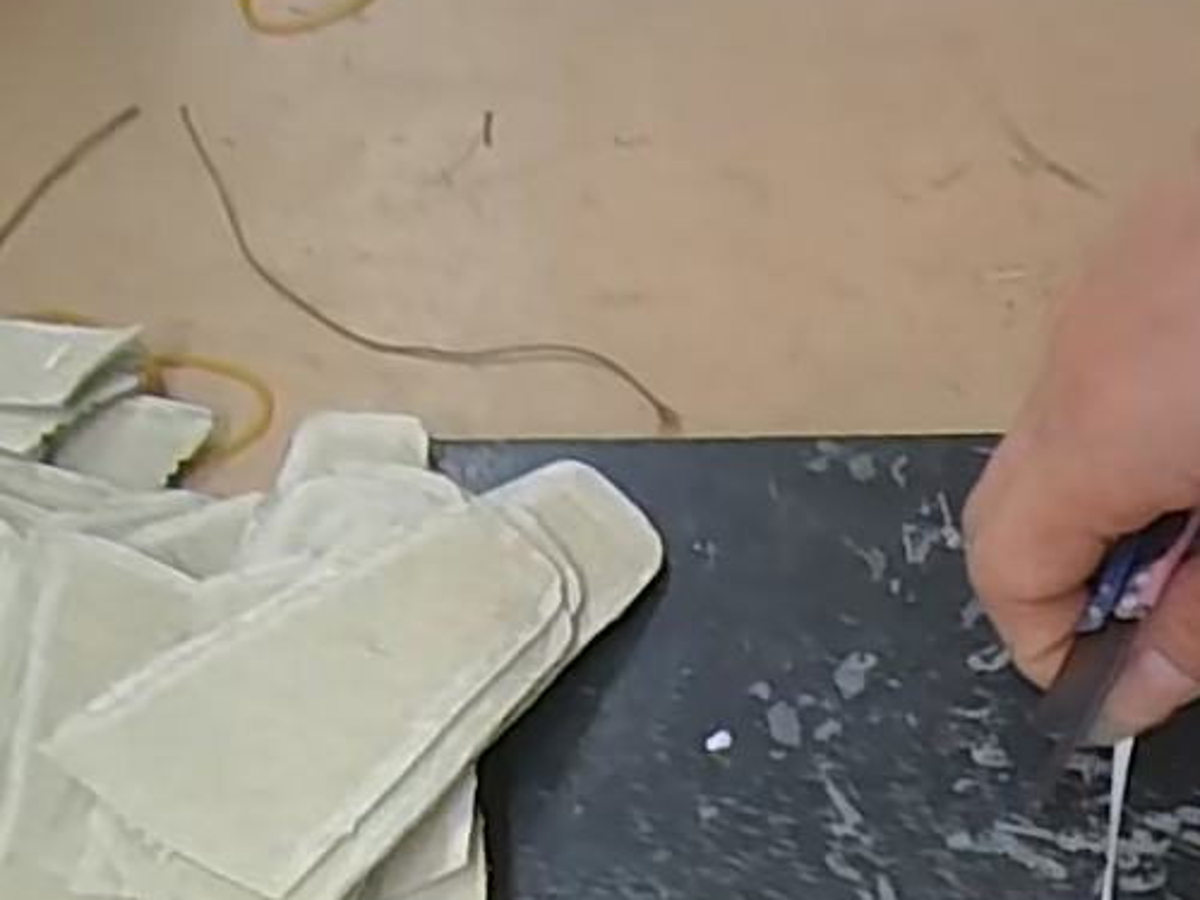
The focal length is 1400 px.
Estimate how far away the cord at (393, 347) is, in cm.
35.3
